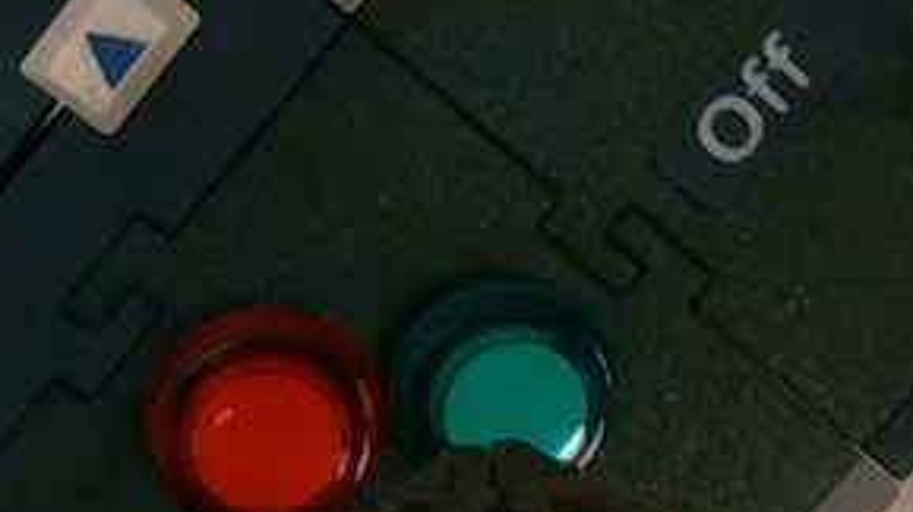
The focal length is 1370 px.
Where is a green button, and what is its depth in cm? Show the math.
Position in the image: (510, 396)
Edge pixels: (439, 380), (593, 402)
Size in the image = √((593 - 439)² + (402 - 380)²) = 156 px
Physical size ≈ 2.1 cm
Distance from the camera = focal length · physical size / size in the image = 1370 · 2.1 / 156 = 18.4 cm
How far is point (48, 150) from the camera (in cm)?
17.5
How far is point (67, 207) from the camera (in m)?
0.18
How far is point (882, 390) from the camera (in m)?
0.20
